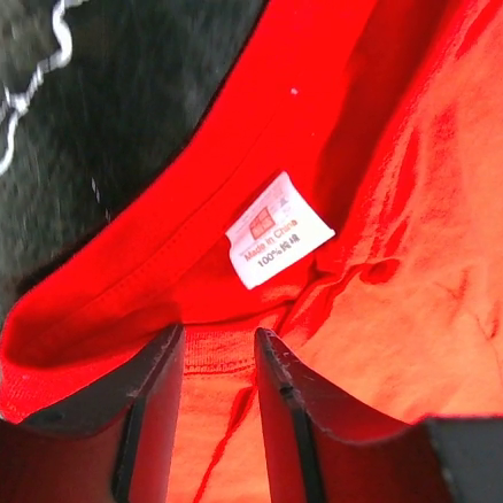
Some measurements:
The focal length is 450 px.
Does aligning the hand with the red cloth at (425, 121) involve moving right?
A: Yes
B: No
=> A
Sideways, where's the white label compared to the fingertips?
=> Right 18 millimetres
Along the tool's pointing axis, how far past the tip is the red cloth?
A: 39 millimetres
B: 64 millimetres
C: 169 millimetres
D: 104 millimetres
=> A
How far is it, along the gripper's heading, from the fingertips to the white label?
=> 10 millimetres
